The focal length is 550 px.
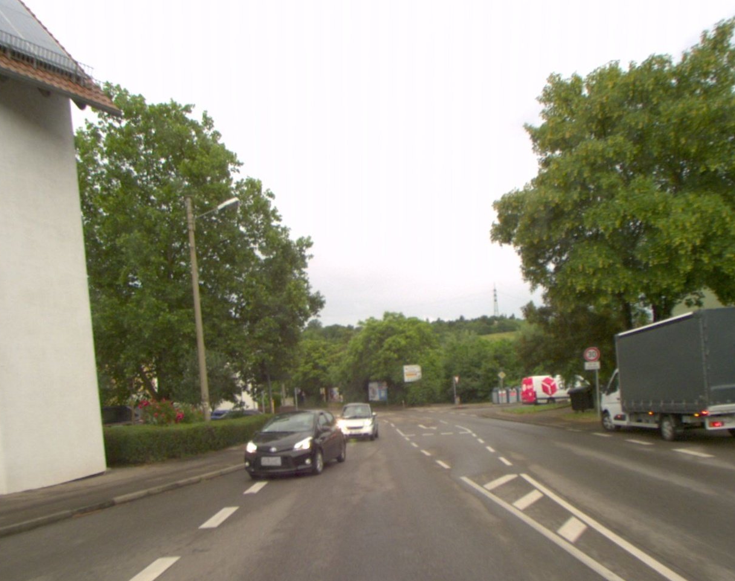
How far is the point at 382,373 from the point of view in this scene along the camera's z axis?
63.4 meters

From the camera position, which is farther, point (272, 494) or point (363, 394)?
point (363, 394)

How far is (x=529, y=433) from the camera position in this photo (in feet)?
70.0

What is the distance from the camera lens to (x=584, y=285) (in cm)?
1884

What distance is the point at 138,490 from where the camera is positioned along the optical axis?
11.0 metres

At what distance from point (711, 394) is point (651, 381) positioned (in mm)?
2855

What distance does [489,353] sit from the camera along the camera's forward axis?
69.4 metres

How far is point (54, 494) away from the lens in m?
10.9

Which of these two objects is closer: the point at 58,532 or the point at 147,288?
the point at 58,532

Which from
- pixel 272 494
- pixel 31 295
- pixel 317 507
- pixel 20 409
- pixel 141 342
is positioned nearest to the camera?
pixel 317 507

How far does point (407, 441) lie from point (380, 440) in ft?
6.07

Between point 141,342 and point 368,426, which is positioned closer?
point 368,426

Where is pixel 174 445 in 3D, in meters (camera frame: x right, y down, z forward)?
(-5.93, 4.69, 16.06)

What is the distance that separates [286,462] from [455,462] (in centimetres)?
456

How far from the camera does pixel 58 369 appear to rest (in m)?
12.4

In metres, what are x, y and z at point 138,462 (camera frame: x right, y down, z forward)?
(-6.54, 4.85, 14.79)

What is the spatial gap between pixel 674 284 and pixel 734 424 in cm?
682

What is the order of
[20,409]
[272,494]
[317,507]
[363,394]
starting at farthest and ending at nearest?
[363,394] → [20,409] → [272,494] → [317,507]

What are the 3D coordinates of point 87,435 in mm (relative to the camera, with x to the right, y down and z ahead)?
(-6849, 3489, 12814)

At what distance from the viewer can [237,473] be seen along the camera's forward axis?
13887 millimetres

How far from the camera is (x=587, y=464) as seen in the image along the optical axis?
38.9 ft

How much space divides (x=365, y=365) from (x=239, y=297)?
3671cm

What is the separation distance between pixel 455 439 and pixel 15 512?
15061 mm
